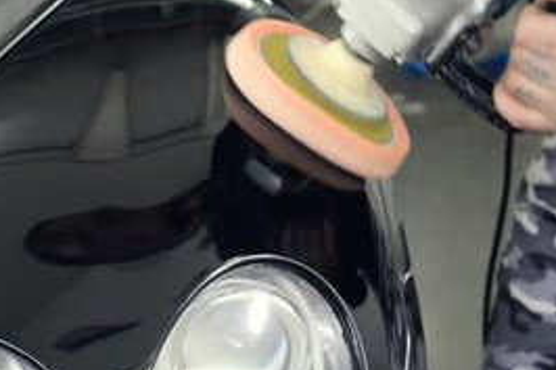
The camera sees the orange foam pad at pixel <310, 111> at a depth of 5 ft.
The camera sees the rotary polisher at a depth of 5 ft.
